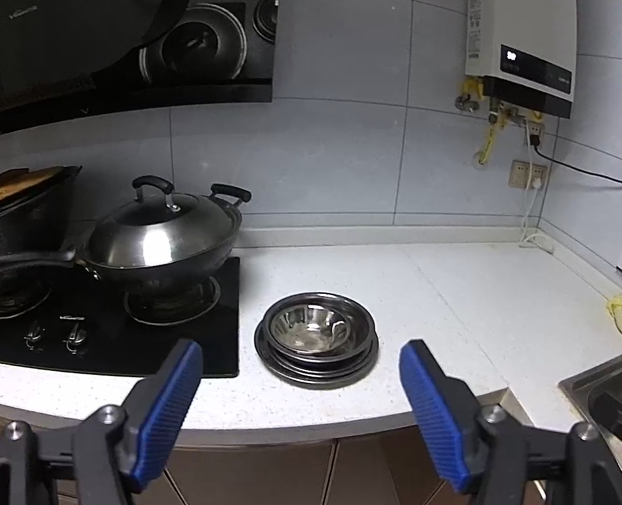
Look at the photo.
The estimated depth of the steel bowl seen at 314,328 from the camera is 24.1 inches.
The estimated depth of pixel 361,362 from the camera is 21.4 inches.
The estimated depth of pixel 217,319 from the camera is 25.5 inches.
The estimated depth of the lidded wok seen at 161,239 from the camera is 21.6 inches.
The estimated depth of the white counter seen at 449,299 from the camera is 29.7 inches.
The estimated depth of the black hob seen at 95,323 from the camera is 23.4 inches.
